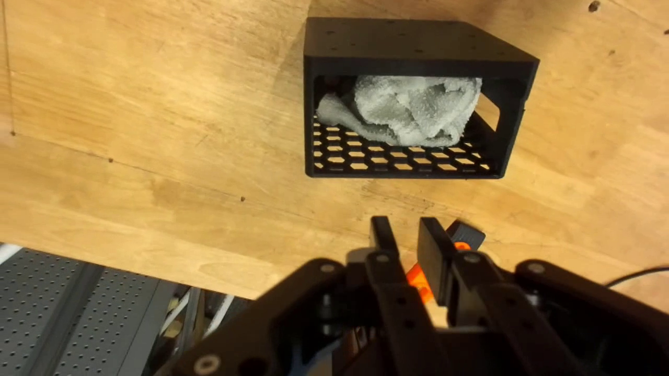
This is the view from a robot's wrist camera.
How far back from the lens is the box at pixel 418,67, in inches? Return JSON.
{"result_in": 8.2}
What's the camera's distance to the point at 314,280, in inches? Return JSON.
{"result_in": 4.5}
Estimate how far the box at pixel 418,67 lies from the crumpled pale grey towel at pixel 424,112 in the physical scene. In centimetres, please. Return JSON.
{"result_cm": 5.0}
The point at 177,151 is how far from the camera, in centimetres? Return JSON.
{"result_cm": 38.0}
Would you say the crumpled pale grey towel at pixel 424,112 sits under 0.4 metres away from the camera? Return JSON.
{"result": true}
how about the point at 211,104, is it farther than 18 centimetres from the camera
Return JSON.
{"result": true}
